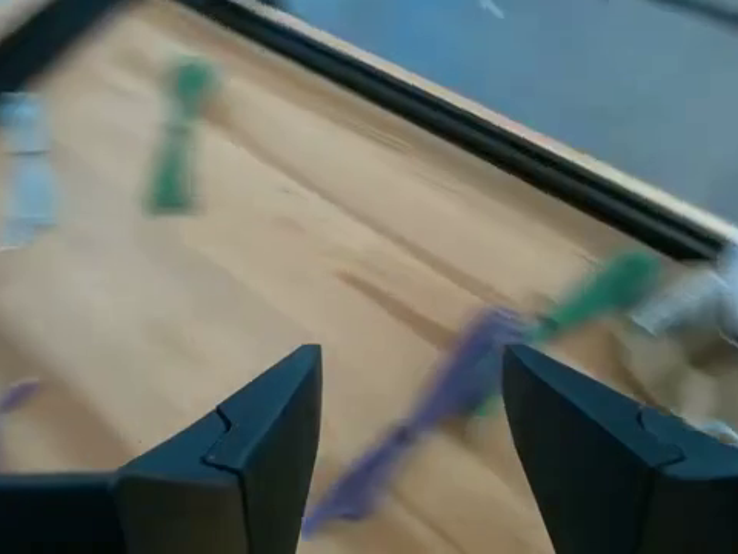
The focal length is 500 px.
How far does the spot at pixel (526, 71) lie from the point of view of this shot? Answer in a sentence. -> The depth is 148.9 cm.
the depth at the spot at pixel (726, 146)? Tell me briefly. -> Roughly 130.2 cm.
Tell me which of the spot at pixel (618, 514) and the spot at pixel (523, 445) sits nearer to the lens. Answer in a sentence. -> The spot at pixel (618, 514) is closer.
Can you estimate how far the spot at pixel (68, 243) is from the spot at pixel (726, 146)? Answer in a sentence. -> The distance is about 152.2 cm.
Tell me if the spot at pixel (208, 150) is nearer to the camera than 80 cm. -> yes
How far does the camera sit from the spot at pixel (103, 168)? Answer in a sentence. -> Its depth is about 44.9 cm.
